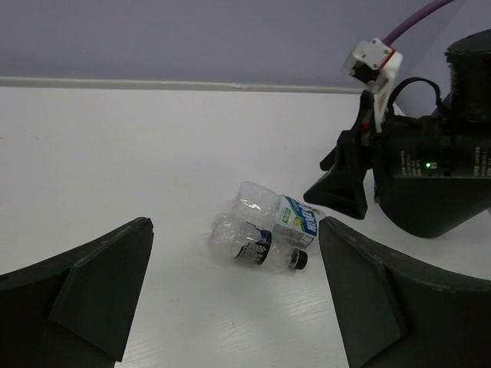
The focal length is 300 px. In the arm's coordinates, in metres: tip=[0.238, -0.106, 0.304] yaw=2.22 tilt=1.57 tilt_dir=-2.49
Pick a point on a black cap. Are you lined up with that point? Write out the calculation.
Black cap: at (299, 260)
Going straight down, the gripper lands at: (185, 346)
Offset right in the picture: about 0.155 m
Offset up in the picture: about 0.121 m
Picture right, in the arm's axes = (cos(yaw), sin(yaw)) = (cos(2.22), sin(2.22)) = (-0.605, 0.797)
Picture up, in the arm's axes = (-sin(yaw), cos(yaw)) = (-0.797, -0.605)
Move = offset right * picture right + offset up * picture up = 0.155 * (-0.605, 0.797) + 0.121 * (-0.797, -0.605) = (-0.190, 0.050) m
Target = tip + move = (0.238, -0.106) + (-0.190, 0.050) = (0.048, -0.056) m
Distance to move = sqrt((-0.190)^2 + 0.050^2) = 0.196 m
Lined up (within 0.02 m)? 0.196 >= 0.02, so no
